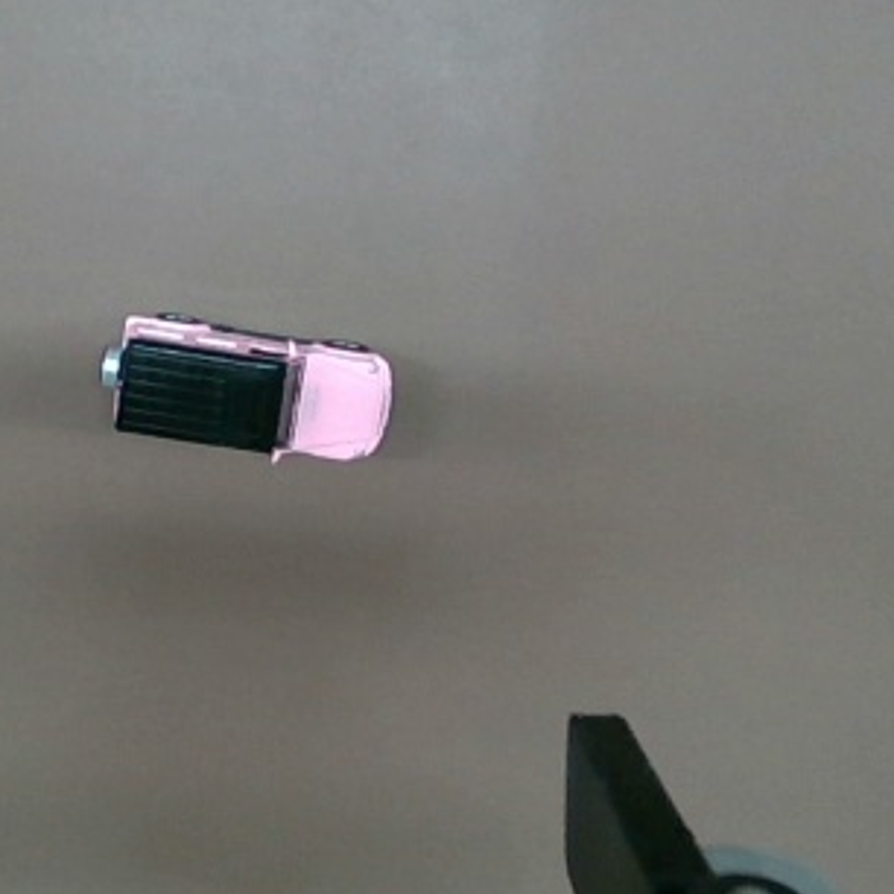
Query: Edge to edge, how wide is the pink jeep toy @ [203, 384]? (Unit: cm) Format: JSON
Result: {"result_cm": 4.9}
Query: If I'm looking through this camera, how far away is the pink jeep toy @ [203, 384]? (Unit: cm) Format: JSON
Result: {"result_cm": 49.3}
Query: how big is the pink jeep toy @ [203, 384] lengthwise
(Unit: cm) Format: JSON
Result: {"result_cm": 12.9}
